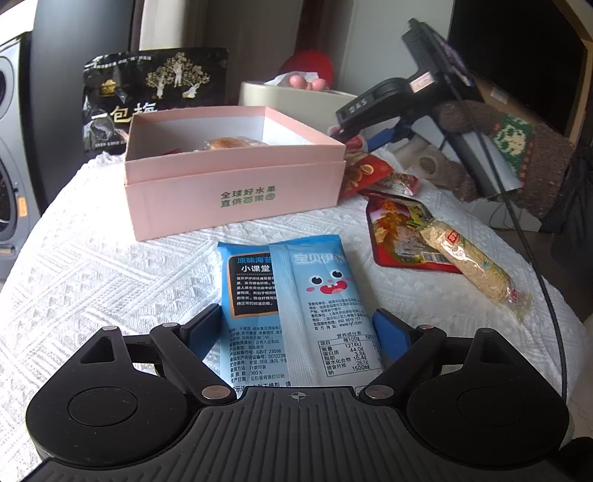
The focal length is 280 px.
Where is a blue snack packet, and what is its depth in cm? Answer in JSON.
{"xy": [314, 335], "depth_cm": 12.9}
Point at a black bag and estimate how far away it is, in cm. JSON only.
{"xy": [124, 84], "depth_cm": 30.5}
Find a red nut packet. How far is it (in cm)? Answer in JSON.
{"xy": [369, 169], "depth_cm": 31.2}
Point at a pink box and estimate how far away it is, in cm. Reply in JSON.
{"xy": [186, 191], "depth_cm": 19.4}
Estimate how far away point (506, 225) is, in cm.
156.3
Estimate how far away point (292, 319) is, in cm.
13.5
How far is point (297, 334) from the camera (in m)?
0.128
